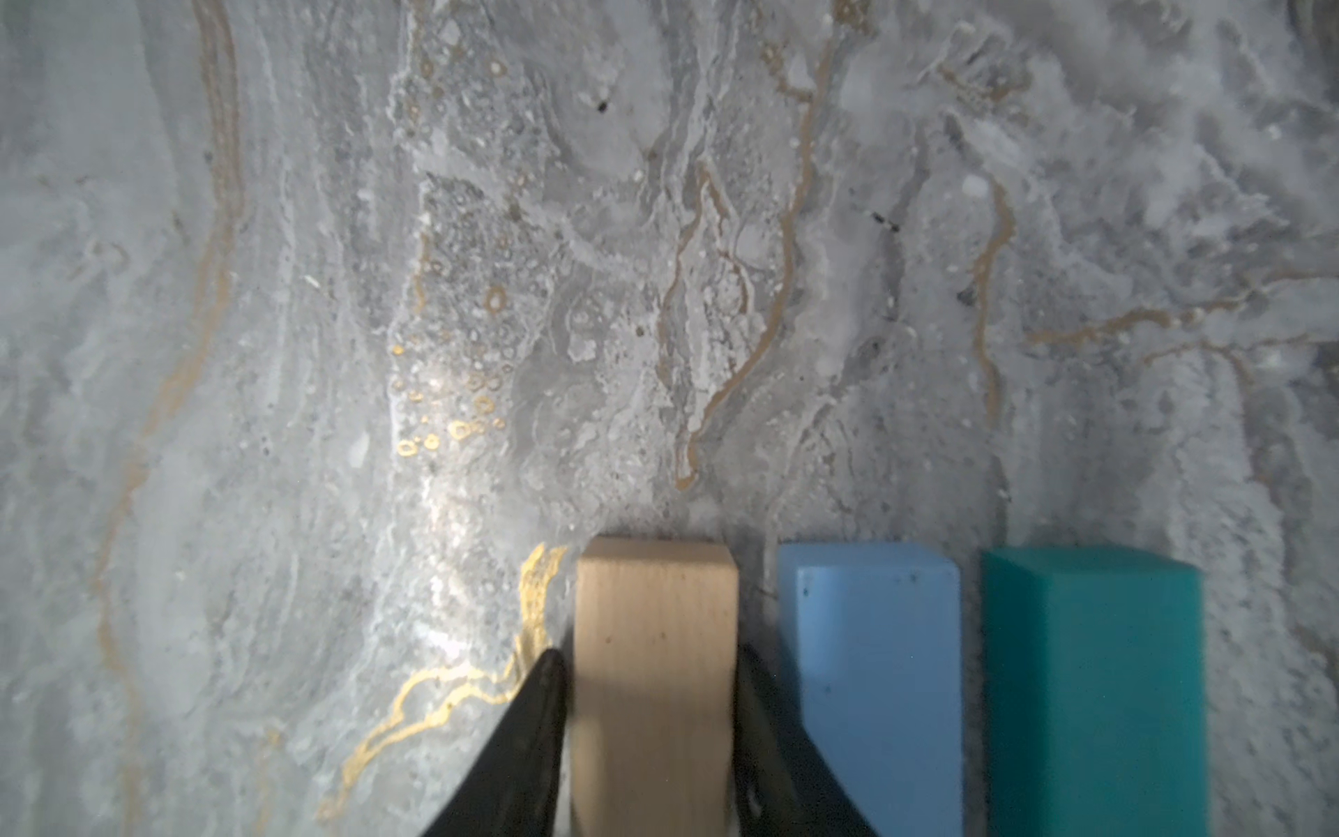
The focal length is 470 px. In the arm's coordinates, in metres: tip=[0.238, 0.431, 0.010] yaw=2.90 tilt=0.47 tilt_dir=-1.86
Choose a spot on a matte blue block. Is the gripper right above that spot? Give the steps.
Matte blue block: at (869, 653)
Spot straight below the gripper: (652, 676)
Error right in the picture ≈ 0.037 m
Error up in the picture ≈ 0.011 m
Picture right, in the arm's axes = (cos(yaw), sin(yaw)) = (cos(2.90), sin(2.90)) = (-0.971, 0.239)
Picture up, in the arm's axes = (-sin(yaw), cos(yaw)) = (-0.239, -0.971)
Move = error right × picture right + error up × picture up = 0.037 × (-0.971, 0.239) + 0.011 × (-0.239, -0.971) = (-0.039, -0.002) m
New position = tip + move = (0.238, 0.431) + (-0.039, -0.002) = (0.199, 0.429) m
Distance to move = √((-0.039)² + (-0.002)²) = 0.039 m
Lined up (within 0.02 m)? 0.039 ≥ 0.02, so no
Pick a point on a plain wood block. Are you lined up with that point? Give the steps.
Plain wood block: at (656, 602)
Spot straight below the gripper: (652, 676)
Error right in the picture ≈ 0.000 m
Error up in the picture ≈ 0.021 m
Picture right, in the arm's axes = (cos(yaw), sin(yaw)) = (cos(2.90), sin(2.90)) = (-0.971, 0.239)
Picture up, in the arm's axes = (-sin(yaw), cos(yaw)) = (-0.239, -0.971)
Move = error right × picture right + error up × picture up = 0.000 × (-0.971, 0.239) + 0.021 × (-0.239, -0.971) = (-0.005, -0.020) m
New position = tip + move = (0.238, 0.431) + (-0.005, -0.020) = (0.233, 0.411) m
Distance to move = √((-0.005)² + (-0.020)²) = 0.021 m
Lined up (within 0.02 m)? 0.021 ≥ 0.02, so no
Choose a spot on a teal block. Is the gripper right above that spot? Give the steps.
Teal block: at (1086, 667)
Spot straight below the gripper: (652, 676)
Error right in the picture ≈ 0.074 m
Error up in the picture ≈ 0.009 m
Picture right, in the arm's axes = (cos(yaw), sin(yaw)) = (cos(2.90), sin(2.90)) = (-0.971, 0.239)
Picture up, in the arm's axes = (-sin(yaw), cos(yaw)) = (-0.239, -0.971)
Move = error right × picture right + error up × picture up = 0.074 × (-0.971, 0.239) + 0.009 × (-0.239, -0.971) = (-0.074, 0.009) m
New position = tip + move = (0.238, 0.431) + (-0.074, 0.009) = (0.164, 0.440) m
Distance to move = √((-0.074)² + 0.009²) = 0.075 m
Lined up (within 0.02 m)? 0.075 ≥ 0.02, so no
